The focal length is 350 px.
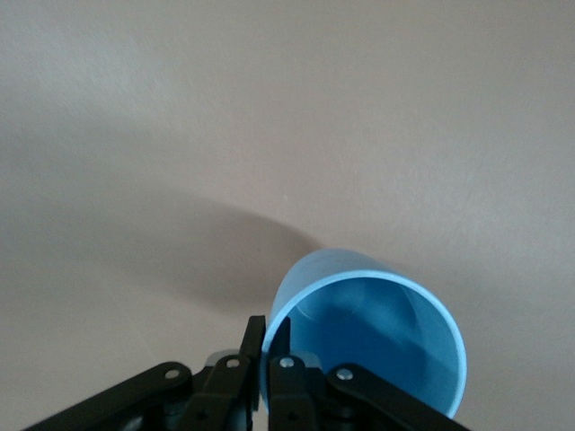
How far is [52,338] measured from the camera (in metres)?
0.26

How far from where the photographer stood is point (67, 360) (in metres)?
0.26

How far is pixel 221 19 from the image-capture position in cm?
22.9

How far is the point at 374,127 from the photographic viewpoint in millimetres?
244

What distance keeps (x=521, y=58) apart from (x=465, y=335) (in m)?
0.21

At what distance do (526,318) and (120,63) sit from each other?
13.79 inches

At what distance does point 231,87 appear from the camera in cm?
23.6

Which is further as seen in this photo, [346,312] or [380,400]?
[346,312]

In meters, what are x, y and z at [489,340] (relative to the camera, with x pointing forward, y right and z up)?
(0.270, 0.156, -0.095)

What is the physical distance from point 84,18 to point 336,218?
215 millimetres

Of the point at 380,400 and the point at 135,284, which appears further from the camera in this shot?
the point at 135,284

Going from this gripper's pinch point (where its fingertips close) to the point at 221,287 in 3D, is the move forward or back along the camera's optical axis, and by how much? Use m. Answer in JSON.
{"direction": "forward", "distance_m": 0.091}

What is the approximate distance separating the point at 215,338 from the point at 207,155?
135 mm

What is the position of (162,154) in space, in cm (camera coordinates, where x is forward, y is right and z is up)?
(24.0, -8.9, 4.5)

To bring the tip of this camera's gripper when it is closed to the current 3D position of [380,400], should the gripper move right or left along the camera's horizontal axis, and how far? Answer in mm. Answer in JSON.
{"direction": "right", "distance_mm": 36}

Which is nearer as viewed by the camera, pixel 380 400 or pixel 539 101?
pixel 380 400

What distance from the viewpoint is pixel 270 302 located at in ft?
0.84

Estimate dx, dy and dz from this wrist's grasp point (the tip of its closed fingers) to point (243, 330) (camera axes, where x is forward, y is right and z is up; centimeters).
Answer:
(9.6, -2.4, -2.1)

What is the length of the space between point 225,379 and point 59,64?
0.24m

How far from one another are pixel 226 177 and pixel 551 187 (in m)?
0.24

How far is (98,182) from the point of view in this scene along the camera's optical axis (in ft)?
0.79

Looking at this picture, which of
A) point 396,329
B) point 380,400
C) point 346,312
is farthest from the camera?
point 346,312

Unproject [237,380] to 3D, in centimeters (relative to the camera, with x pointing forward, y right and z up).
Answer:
(10.7, -1.6, -5.0)

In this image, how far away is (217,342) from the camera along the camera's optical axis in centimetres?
26.1

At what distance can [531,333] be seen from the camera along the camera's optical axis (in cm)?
27.1

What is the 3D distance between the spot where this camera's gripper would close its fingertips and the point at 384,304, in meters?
0.08

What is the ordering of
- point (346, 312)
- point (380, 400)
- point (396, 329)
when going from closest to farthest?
point (380, 400)
point (396, 329)
point (346, 312)
